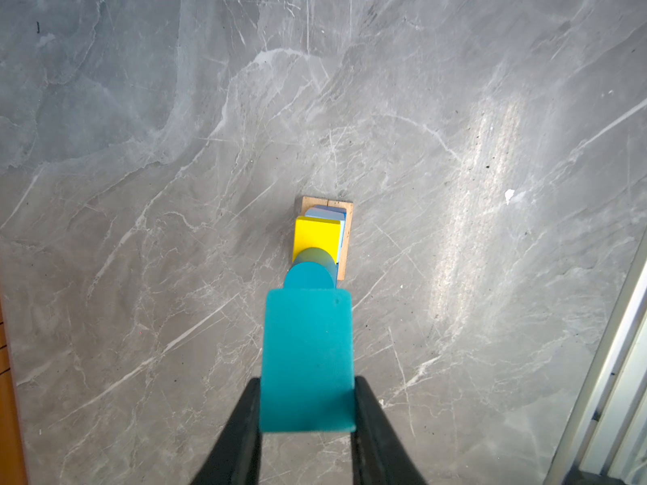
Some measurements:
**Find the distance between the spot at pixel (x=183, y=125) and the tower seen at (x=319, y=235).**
7.9 in

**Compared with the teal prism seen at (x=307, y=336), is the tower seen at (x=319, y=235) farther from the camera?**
yes

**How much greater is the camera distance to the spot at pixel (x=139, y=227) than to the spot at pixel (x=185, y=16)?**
2.0 in

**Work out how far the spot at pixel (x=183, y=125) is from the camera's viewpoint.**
10.7 in

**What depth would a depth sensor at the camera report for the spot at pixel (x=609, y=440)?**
12.5 in

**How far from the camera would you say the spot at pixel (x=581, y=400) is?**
12.2 in

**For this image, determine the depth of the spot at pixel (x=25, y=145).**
11.3 in

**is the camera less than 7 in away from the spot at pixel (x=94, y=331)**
no

